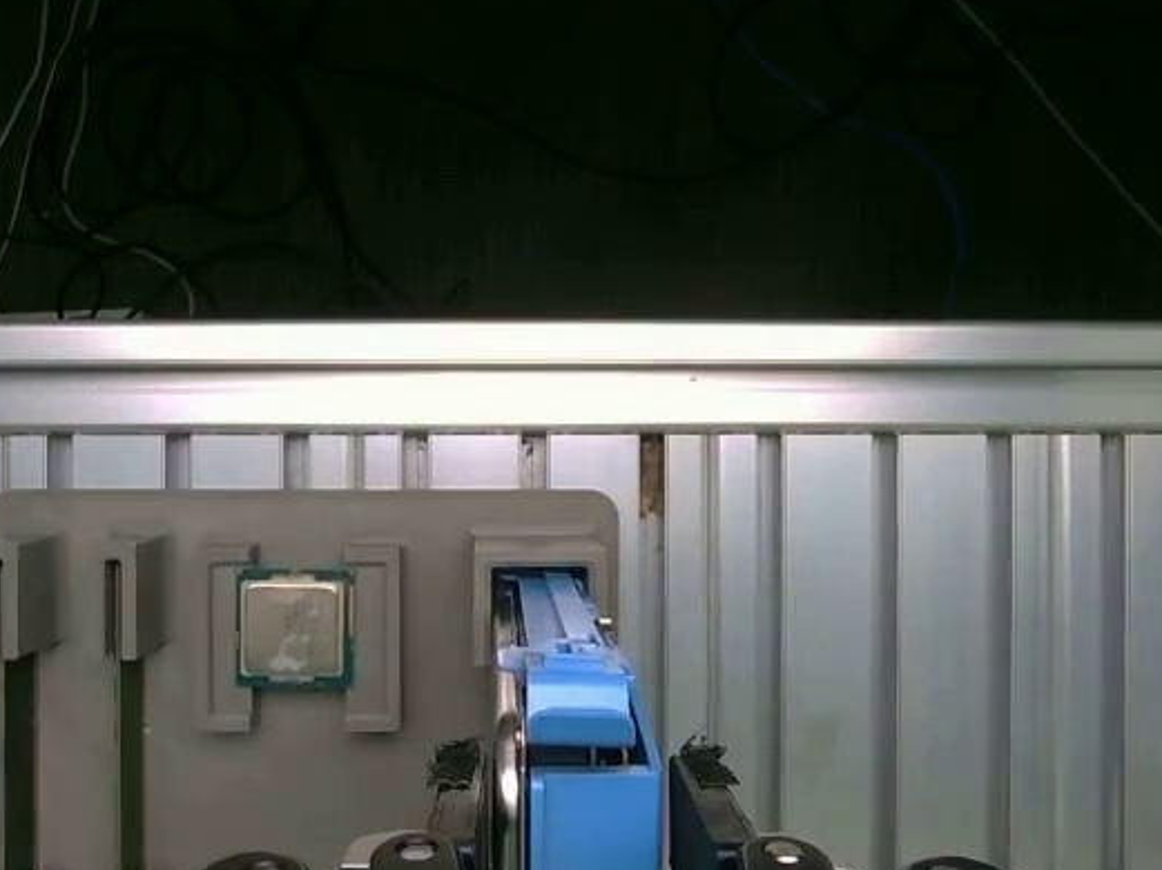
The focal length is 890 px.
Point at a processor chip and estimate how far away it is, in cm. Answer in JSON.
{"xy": [293, 623], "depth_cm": 27.6}
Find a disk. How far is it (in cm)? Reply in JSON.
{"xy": [583, 741], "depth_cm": 13.6}
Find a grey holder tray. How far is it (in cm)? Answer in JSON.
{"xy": [90, 772], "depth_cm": 28.5}
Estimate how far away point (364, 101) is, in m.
1.12
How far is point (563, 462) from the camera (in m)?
0.30
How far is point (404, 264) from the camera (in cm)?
112.6
